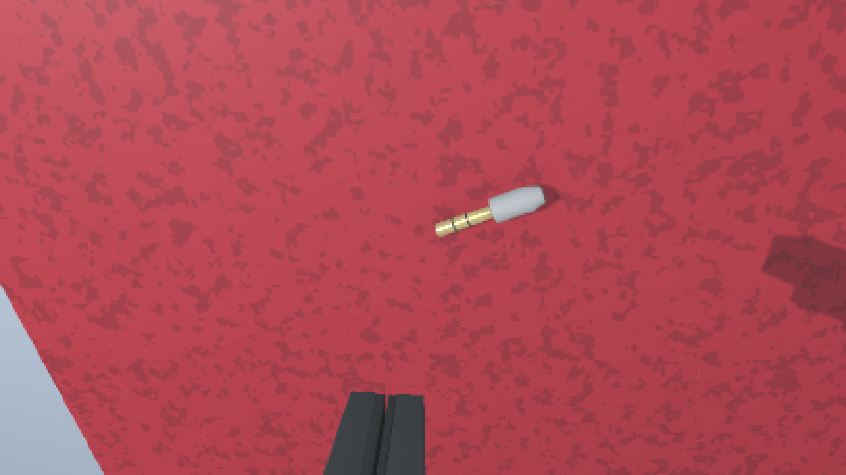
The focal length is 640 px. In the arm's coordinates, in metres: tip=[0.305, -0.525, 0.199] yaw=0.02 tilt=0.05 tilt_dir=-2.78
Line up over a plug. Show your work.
Plug: at (497, 210)
Going straight down, the gripper lands at: (454, 115)
Error right in the image ≈ 0.023 m
Error up in the image ≈ -0.040 m
Image right, in the arm's axes = (cos(yaw), sin(yaw)) = (cos(0.02), sin(0.02)) = (1.000, 0.020)
Image up, in the arm's axes = (-sin(yaw), cos(yaw)) = (-0.020, 1.000)
Move = error right · image right + error up · image up = 0.023 · (1.000, 0.020) + (-0.040) · (-0.020, 1.000) = (0.024, -0.040) m
New position = tip + move = (0.305, -0.525) + (0.024, -0.040) = (0.329, -0.565) m
Length of the move = √(0.024² + (-0.040)²) = 0.047 m
Lined up to begin with (within 0.02 m)? 0.047 ≥ 0.02, so no
